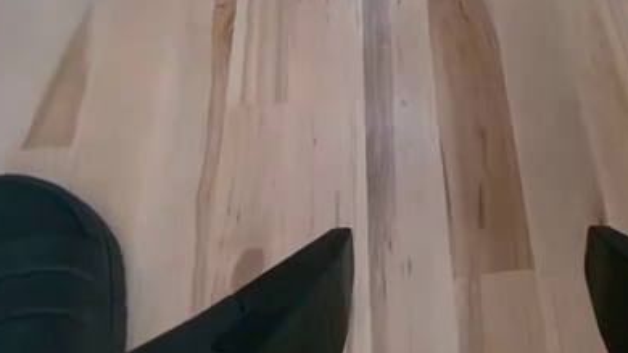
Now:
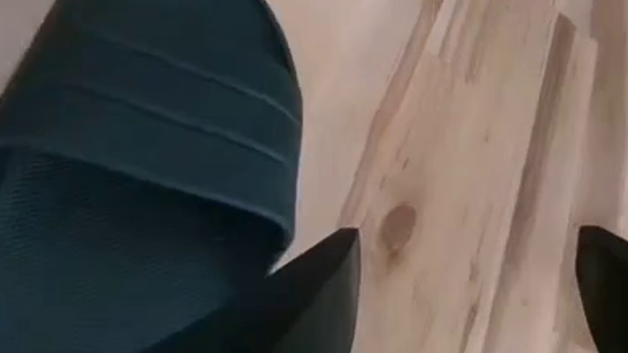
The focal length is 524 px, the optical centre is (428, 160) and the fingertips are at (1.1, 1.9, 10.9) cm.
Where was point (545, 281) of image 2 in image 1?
[428, 228]
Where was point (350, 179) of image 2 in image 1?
[192, 258]
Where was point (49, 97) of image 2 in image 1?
out of view
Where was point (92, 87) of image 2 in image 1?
out of view
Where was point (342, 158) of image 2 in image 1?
[179, 247]
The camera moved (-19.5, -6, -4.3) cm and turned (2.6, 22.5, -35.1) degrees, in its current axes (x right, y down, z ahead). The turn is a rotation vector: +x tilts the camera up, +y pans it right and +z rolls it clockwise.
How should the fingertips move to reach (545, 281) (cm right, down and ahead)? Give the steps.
In image 1: (428, 228)
Lens distortion: small
Without the rotation = (428, 228) rotated by (-2.6, -22.5, 35.1) degrees = (171, 179)
Shift in x = 171 - 545 = -374 px
Pixels from centre = 171 - 428 = -257 px
Depth = (focal length * move right - pixels from centre * move ahead) / shift = (524 * (-19.5) - (-257) * (-4.3)) / (-374) = (-10218 - 1105.1) / (-374) = -11323.1 / (-374) = 30.3 cm
Right of the camera = (x - centre x) * depth / focal length = (545 - 428) * 30.3 / 524 = 6.8 cm
Down from the camera = (y - centre y) * depth / focal length = (281 - 160) * 30.3 / 524 = 7.0 cm
Offset = (right, down, depth) - fingertips = (6.8, 7.0, 30.3) - (1.1, 1.9, 10.9) = (5.7, 5.1, 19.4) cm
Between the fingers? no
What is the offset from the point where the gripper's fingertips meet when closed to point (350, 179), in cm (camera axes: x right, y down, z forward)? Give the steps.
In image 1: (192, 258)
Lens distortion: small
Without the rotation = (192, 258) rotated by (-2.6, -22.5, 35.1) degrees = (-146, 35)
Shift in x = -146 - 350 = -496 px
Pixels from centre = -146 - 428 = -574 px
Depth = (focal length * move right - pixels from centre * move ahead) / shift = (524 * (-19.5) - (-574) * (-4.3)) / (-496) = (-10218 - 2468.2) / (-496) = -12686.2 / (-496) = 25.6 cm
Right of the camera = (x - centre x) * depth / focal length = (350 - 428) * 25.6 / 524 = -3.8 cm
Down from the camera = (y - centre y) * depth / focal length = (179 - 160) * 25.6 / 524 = 0.9 cm
Offset = (right, down, depth) - fingertips = (-3.8, 0.9, 25.6) - (1.1, 1.9, 10.9) = (-4.9, -1.0, 14.7) cm
Between the fingers? no
